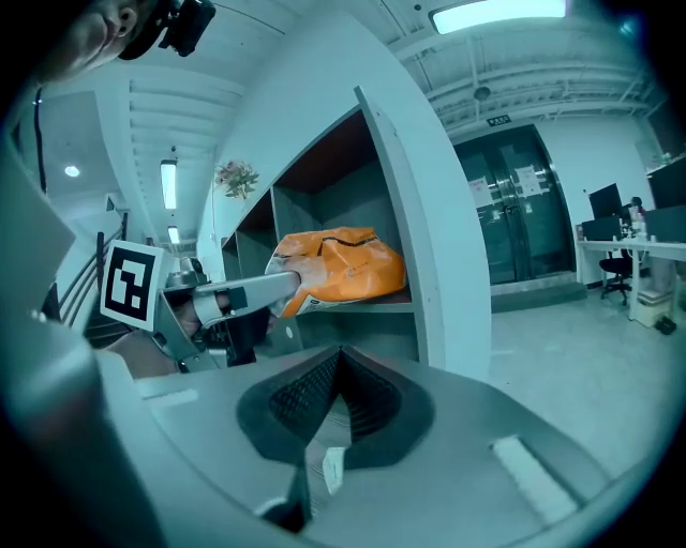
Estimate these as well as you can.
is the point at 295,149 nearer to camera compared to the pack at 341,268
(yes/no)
no

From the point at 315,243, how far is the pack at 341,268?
3.9 cm

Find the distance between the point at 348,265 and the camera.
That's 16.3 cm.

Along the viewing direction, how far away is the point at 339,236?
Approximately 17.7 cm.

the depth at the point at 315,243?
16.9 cm from the camera.

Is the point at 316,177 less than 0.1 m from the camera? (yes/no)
no

